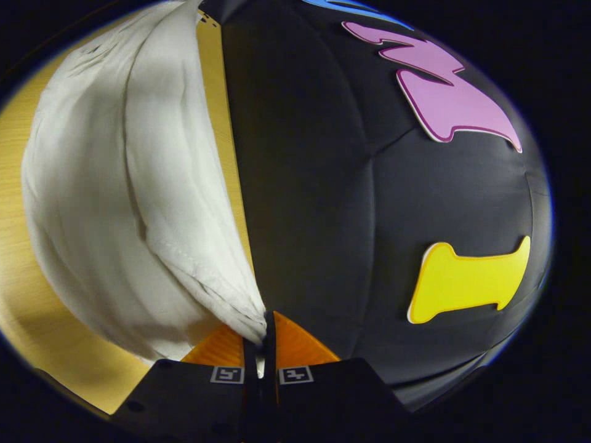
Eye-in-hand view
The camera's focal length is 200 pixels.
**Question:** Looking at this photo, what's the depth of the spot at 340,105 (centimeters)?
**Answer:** The spot at 340,105 sits about 26.1 centimeters away.

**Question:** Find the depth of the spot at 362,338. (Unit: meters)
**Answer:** About 0.328 meters.

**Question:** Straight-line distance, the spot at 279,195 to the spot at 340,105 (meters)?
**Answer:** It comes to 0.209 meters.

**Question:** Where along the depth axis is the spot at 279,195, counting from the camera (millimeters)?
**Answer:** It's roughly 347 millimeters from the lens.

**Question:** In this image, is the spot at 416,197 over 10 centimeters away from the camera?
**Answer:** yes

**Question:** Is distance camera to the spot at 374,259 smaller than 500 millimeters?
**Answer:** yes

